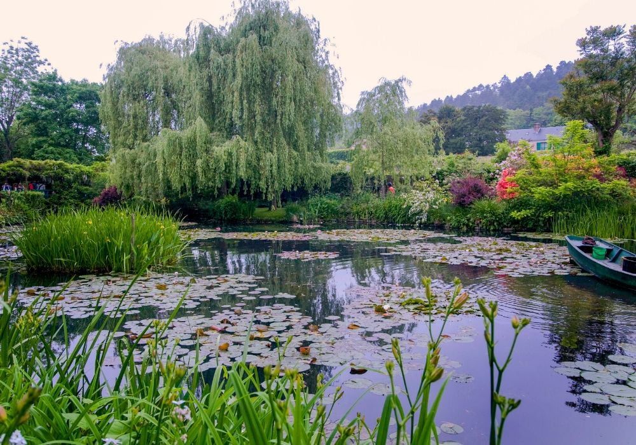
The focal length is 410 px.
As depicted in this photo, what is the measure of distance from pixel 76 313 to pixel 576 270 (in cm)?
643

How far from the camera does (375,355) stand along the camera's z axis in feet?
10.2

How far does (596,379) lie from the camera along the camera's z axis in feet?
9.01

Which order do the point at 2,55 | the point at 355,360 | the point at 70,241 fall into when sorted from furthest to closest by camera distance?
the point at 2,55 > the point at 70,241 > the point at 355,360

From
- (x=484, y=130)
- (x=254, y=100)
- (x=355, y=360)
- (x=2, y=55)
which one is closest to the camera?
(x=355, y=360)

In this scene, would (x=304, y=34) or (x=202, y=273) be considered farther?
(x=304, y=34)

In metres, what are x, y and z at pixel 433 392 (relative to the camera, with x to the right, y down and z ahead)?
(0.76, 1.12, 2.72)

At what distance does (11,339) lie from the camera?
181 cm

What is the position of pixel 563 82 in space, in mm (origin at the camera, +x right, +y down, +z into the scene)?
(9286, -5311, 15711)

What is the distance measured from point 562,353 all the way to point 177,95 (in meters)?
16.0

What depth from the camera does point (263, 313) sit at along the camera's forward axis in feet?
13.7

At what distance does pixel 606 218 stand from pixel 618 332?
6618 millimetres

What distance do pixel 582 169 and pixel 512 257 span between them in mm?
4449

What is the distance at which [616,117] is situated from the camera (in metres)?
15.5

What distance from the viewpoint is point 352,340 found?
3426 millimetres

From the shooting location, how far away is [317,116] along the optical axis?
14625mm

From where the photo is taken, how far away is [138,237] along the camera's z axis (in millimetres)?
6133

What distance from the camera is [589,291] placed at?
4980mm

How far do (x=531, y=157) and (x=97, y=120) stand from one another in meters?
27.6

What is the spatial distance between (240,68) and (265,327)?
11272 millimetres

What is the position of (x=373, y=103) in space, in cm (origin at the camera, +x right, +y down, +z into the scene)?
(211, -451, 1576)

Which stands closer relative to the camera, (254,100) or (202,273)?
(202,273)

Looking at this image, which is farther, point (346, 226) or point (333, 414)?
point (346, 226)
